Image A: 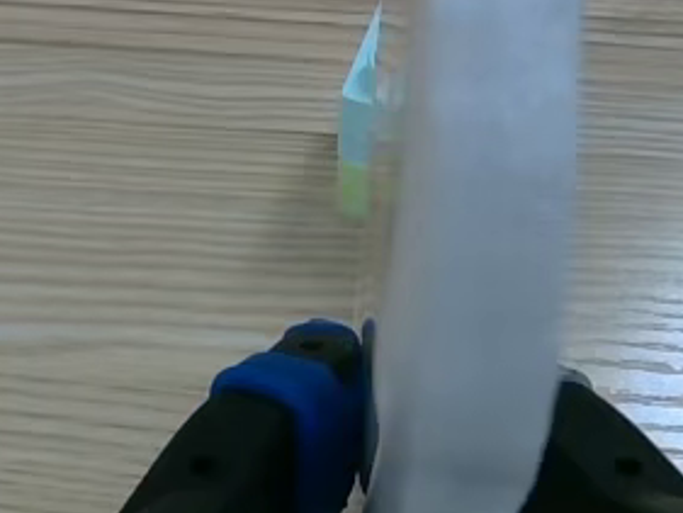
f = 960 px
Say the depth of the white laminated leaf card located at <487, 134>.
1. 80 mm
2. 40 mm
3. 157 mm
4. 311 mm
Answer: 1.
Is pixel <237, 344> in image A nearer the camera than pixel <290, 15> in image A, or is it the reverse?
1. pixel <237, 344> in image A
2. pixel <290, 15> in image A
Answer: 1.
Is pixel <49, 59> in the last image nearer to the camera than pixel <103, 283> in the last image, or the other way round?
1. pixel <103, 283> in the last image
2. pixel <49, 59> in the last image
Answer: 1.
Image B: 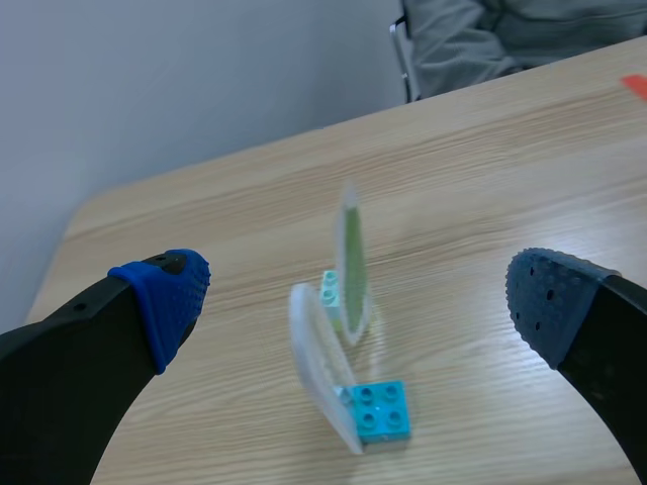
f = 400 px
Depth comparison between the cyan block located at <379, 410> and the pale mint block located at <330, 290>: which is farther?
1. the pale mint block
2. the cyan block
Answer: 1.
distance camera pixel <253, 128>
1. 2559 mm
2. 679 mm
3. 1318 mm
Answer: 2.
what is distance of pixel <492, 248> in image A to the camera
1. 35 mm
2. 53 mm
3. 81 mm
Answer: 3.
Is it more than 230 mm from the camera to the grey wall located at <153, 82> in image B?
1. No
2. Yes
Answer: 2.
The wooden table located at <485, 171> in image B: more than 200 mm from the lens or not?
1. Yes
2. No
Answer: 1.
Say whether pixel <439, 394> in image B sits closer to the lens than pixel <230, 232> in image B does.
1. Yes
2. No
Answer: 1.
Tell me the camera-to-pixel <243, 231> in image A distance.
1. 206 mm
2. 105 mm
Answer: 1.
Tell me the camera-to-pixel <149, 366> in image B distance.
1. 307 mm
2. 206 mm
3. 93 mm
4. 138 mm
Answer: 3.
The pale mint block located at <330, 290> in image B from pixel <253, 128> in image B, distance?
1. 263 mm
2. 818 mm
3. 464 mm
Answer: 3.
